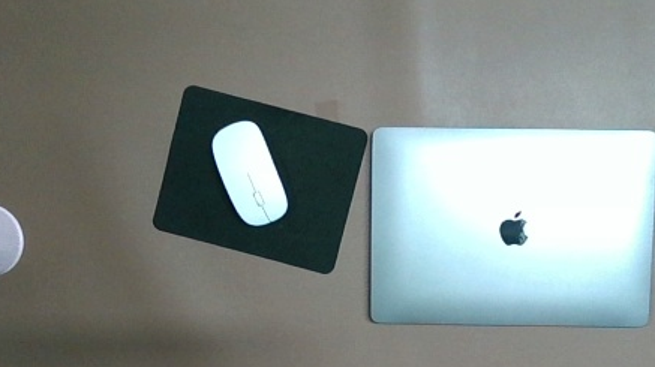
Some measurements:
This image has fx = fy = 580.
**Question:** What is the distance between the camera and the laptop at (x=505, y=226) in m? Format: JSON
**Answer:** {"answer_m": 0.626}

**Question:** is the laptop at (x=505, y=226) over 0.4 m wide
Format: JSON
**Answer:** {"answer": false}

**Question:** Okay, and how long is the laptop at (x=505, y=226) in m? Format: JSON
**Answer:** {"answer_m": 0.303}

